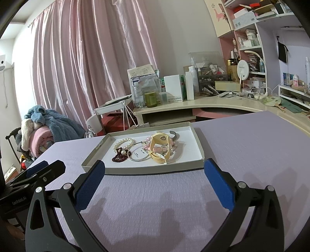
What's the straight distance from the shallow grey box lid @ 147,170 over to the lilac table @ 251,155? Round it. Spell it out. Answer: twenty-four centimetres
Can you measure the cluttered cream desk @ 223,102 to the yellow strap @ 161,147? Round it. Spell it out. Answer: fifty-five centimetres
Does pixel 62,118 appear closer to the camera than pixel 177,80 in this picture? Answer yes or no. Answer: no
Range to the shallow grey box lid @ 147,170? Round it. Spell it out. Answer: twenty-three centimetres
